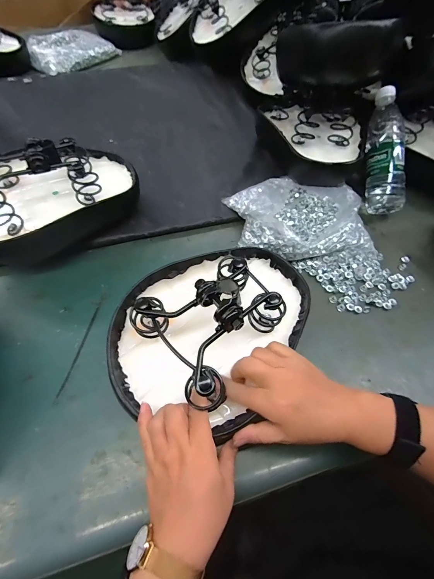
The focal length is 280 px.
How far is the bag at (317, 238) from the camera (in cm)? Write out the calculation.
Edge pixels: (229, 196), (394, 306)
True size: about 35.3 cm
Size in pixels = sqrt((394 - 229)^2 + (306 - 196)^2) = 198 px
Distance from the camera = focal length * true size / size in pixels = 280 * 35.3 / 198 = 49.9 cm
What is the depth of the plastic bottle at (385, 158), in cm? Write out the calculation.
Edge pixels: (385, 86), (385, 214)
True size: about 24.7 cm
Size in pixels = 214 - 86 = 128 px
Distance from the camera = focal length * true size / size in pixels = 280 * 24.7 / 128 = 54.0 cm
